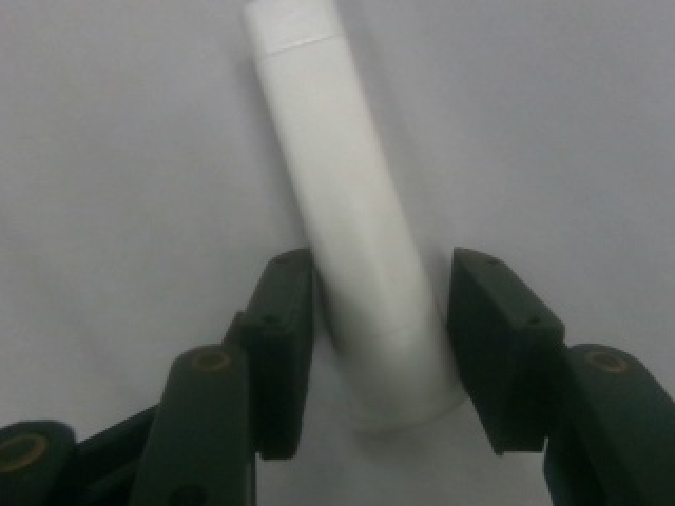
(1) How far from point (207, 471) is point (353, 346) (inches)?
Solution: 2.1
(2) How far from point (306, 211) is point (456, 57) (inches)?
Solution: 2.3
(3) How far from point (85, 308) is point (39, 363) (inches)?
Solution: 0.7
